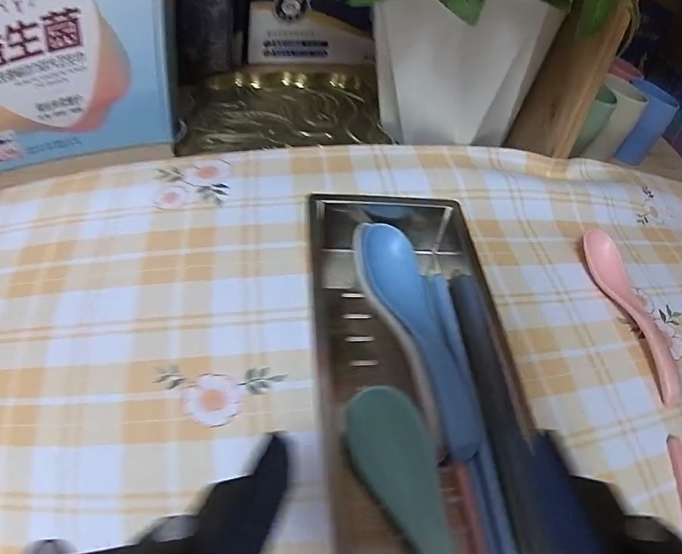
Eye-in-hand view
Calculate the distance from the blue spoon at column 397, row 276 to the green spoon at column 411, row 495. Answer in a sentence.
The blue spoon at column 397, row 276 and the green spoon at column 411, row 495 sit about 12.8 cm from each other.
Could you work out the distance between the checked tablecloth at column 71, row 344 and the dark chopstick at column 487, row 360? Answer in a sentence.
The actual distance between the checked tablecloth at column 71, row 344 and the dark chopstick at column 487, row 360 is close to 23.5 cm.
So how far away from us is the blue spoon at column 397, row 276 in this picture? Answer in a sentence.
The blue spoon at column 397, row 276 is at a depth of 27.2 cm.
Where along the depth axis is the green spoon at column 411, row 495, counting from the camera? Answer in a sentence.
From the lens, the green spoon at column 411, row 495 is about 18.8 cm away.
